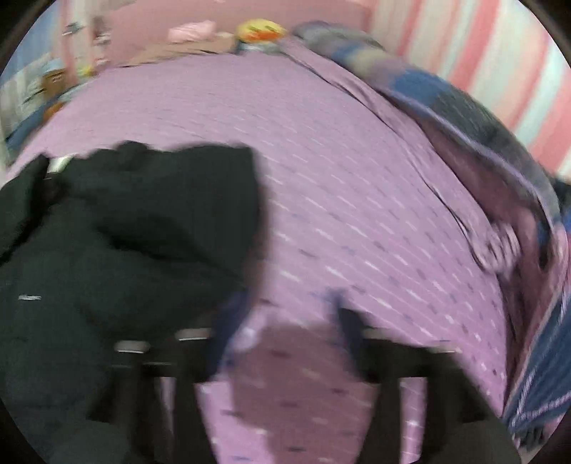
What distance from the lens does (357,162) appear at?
0.382 metres

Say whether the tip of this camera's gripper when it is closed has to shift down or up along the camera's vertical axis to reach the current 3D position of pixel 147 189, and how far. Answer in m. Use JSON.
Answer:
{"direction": "up", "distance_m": 0.078}

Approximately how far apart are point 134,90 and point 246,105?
0.546 m

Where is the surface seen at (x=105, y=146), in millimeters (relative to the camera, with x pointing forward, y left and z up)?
(354, 411, 211)

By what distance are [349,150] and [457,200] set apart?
252mm

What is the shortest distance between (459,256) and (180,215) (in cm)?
40.2

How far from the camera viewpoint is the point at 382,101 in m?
0.531

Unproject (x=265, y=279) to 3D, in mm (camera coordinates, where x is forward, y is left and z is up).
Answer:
(234, 19, -45)

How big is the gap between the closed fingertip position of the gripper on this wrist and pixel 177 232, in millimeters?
97

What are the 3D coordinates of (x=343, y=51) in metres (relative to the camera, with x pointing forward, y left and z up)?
(0.713, -0.272, 0.846)

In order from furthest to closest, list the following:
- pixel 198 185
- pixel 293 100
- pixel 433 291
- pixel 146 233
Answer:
pixel 293 100
pixel 433 291
pixel 198 185
pixel 146 233

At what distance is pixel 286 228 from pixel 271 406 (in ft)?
0.668

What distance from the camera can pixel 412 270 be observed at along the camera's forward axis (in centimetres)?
26.2

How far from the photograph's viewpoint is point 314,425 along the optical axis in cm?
15.0

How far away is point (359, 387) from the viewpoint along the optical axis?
175 mm

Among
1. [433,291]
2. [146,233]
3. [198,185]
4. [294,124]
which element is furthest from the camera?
[294,124]

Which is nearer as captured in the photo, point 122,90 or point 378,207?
point 378,207

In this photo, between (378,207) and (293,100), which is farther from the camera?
(293,100)

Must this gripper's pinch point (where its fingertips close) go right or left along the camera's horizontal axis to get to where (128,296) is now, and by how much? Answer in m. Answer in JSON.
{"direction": "left", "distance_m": 0.114}

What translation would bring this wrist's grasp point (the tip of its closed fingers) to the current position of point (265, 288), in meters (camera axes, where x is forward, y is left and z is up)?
(0.098, 0.020, -0.017)

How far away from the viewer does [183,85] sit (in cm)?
57.3

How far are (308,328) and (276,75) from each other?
84.8 cm

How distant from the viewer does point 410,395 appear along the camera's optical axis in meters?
0.168

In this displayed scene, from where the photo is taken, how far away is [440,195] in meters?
0.360

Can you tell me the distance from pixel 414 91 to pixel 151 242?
0.678 metres

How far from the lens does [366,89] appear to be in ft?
1.882

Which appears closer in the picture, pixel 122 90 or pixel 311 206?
pixel 311 206
